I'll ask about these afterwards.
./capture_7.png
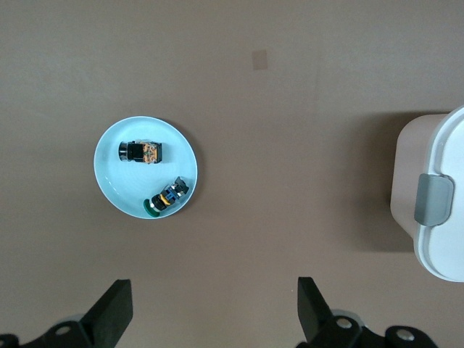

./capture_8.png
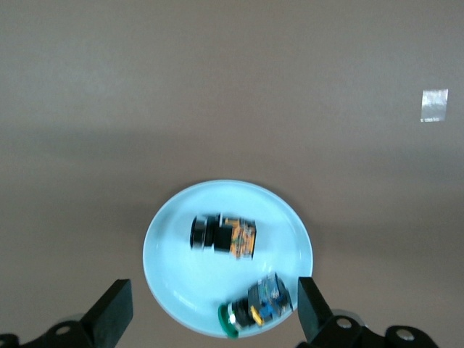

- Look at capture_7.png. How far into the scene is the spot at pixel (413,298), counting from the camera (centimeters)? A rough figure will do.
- 55cm
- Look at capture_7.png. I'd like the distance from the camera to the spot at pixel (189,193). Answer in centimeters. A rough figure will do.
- 50cm
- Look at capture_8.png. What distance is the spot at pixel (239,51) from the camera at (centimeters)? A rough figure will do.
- 28cm
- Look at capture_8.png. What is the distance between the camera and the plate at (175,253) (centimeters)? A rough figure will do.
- 32cm
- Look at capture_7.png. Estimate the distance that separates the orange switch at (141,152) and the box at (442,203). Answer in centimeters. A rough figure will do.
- 44cm
